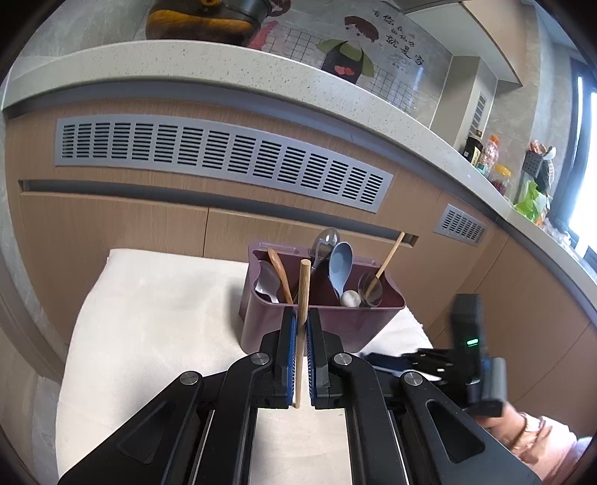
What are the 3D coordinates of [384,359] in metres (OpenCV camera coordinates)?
(0.104, 0.130, 0.244)

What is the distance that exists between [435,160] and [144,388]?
544mm

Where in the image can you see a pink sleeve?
(537,440)

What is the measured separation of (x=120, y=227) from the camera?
29.4 centimetres

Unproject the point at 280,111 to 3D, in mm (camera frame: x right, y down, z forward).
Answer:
(-26, -193, 271)

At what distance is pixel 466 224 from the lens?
0.510 meters

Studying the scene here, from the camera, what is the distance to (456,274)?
2.096 ft

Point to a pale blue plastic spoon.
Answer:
(340,269)

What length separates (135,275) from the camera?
278 millimetres

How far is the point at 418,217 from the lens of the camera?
44.7 centimetres

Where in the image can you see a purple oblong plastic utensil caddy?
(356, 324)

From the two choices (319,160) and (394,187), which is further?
(394,187)

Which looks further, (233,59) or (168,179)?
(168,179)

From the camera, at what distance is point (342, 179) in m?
0.355

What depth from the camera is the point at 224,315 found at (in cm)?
28.7

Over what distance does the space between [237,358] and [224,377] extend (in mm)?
198

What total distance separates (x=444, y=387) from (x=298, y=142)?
13.50 inches

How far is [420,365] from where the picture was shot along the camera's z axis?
21.4 cm

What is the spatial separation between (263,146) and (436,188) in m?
0.362

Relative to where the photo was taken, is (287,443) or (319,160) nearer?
(287,443)
